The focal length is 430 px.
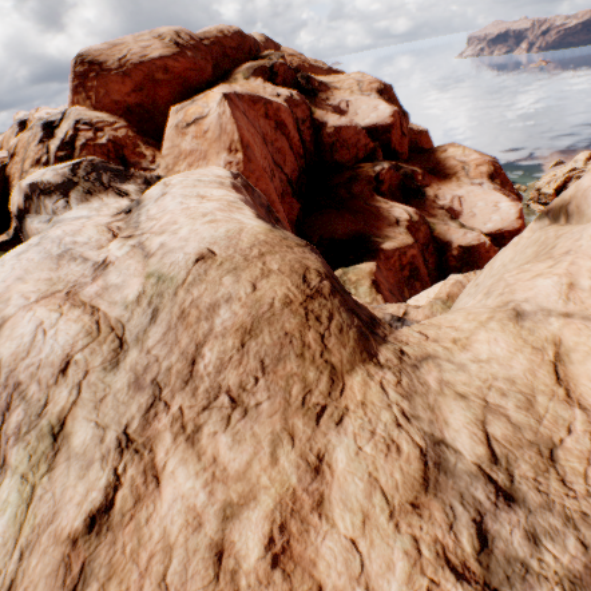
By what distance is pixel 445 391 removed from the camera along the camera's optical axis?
1.54 meters

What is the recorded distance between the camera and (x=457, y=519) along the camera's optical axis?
3.88 feet

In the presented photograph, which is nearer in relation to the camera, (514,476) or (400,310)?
(514,476)

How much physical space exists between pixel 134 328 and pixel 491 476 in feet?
4.23

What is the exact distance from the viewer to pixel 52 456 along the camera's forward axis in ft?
4.40

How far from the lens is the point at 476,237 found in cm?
3459

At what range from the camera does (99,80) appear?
34583 mm

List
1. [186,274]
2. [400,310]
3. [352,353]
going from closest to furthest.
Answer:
[352,353], [186,274], [400,310]

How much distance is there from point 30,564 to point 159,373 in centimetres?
57

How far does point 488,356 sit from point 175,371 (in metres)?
1.26

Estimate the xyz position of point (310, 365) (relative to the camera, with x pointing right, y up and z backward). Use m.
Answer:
(0.05, -0.23, -1.46)

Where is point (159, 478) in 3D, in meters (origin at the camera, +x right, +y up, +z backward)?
(-0.37, -0.49, -1.22)

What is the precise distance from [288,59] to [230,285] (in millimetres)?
60596

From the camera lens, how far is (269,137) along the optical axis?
106 feet

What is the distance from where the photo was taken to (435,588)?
107 cm

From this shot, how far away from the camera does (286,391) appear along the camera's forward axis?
1.39 m

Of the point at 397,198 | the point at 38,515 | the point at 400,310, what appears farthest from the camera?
the point at 397,198

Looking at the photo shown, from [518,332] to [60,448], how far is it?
1835 mm

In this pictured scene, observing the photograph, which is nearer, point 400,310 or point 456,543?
point 456,543

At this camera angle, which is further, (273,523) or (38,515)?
(38,515)

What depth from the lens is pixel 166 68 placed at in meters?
35.3

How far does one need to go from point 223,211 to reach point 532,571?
182cm

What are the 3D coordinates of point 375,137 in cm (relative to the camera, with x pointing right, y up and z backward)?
(807, 1623, -4215)
